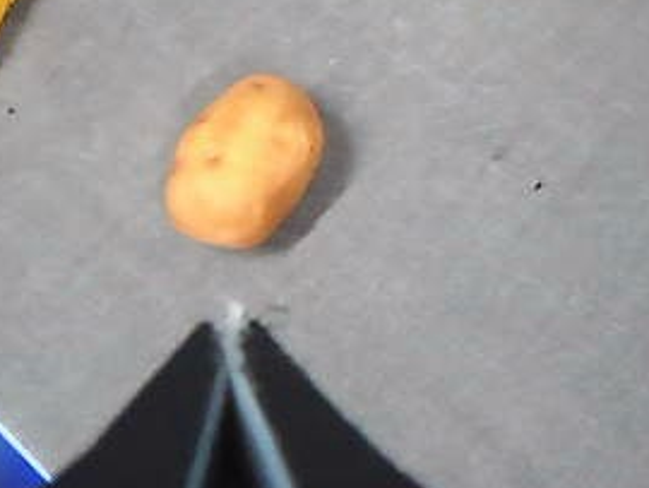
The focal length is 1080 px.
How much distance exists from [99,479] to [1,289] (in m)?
0.456

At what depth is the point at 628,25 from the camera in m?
0.562

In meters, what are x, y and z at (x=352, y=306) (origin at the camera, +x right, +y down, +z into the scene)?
(0.013, 0.029, 0.513)

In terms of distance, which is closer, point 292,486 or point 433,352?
point 292,486

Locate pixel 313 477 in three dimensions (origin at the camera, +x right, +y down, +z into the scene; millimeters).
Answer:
(-1, 19, 94)

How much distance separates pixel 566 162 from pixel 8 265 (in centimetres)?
27.7

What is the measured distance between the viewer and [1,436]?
50.2 cm

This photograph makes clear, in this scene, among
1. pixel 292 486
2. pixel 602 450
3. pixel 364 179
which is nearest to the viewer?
pixel 292 486

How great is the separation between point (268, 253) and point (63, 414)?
0.121 meters

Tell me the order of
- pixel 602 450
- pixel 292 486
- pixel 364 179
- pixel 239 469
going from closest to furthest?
pixel 292 486 < pixel 239 469 < pixel 602 450 < pixel 364 179

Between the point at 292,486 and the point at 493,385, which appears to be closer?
the point at 292,486

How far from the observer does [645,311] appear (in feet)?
1.652

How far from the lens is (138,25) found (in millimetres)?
580

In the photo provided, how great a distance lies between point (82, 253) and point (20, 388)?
0.071 metres

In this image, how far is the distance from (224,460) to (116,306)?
16.15 inches

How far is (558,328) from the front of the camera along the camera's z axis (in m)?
0.503

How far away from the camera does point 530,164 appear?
1.755 ft

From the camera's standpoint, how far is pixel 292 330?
0.510 m

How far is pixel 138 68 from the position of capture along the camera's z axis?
1.869 ft

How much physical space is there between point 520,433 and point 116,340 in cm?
18.7

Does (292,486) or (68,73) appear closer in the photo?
(292,486)

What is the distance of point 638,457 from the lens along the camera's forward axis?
0.480m

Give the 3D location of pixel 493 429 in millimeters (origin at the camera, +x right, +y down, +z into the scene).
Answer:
(73, 79, 488)
